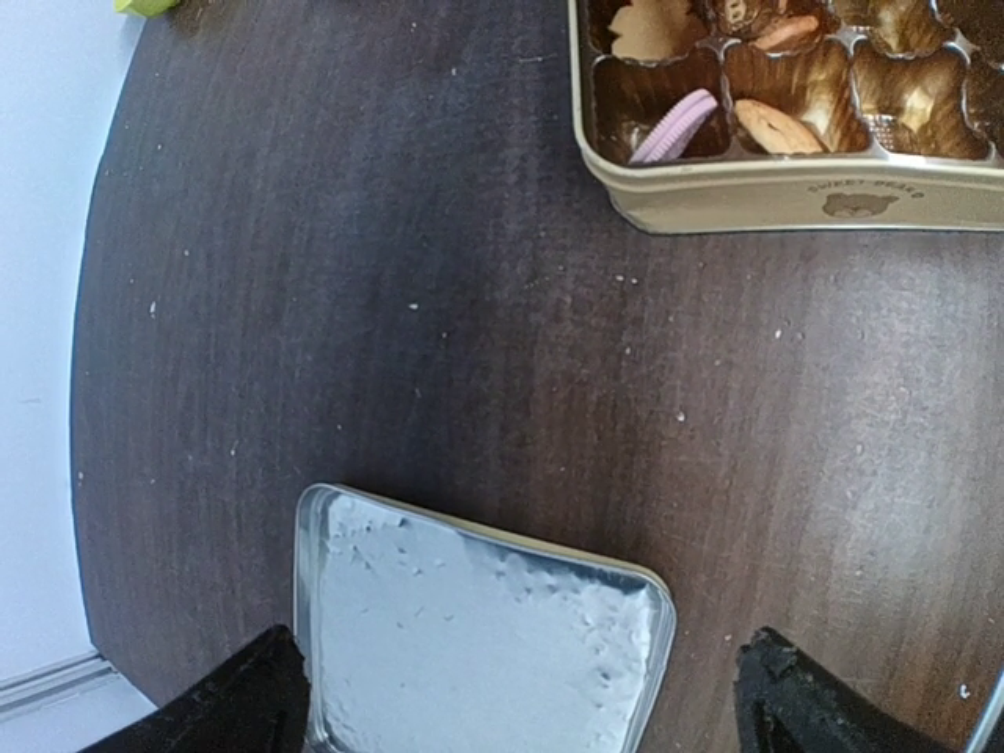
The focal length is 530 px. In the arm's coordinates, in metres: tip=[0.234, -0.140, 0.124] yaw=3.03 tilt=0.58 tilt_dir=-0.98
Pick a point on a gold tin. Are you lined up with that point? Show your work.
Gold tin: at (898, 82)
Spot straight below the gripper: (635, 531)
Offset right in the image: about 0.106 m
Offset up in the image: about 0.162 m
Image right, in the arm's axes = (cos(yaw), sin(yaw)) = (cos(3.03), sin(3.03)) = (-0.994, 0.111)
Image up, in the arm's axes = (-sin(yaw), cos(yaw)) = (-0.111, -0.994)
Move = offset right * image right + offset up * image up = 0.106 * (-0.994, 0.111) + 0.162 * (-0.111, -0.994) = (-0.123, -0.149) m
Goal = tip + move = (0.234, -0.140) + (-0.123, -0.149) = (0.111, -0.289) m
Length of the move = sqrt((-0.123)^2 + (-0.149)^2) = 0.193 m
Lined up (within 0.02 m)? 0.193 >= 0.02, so no
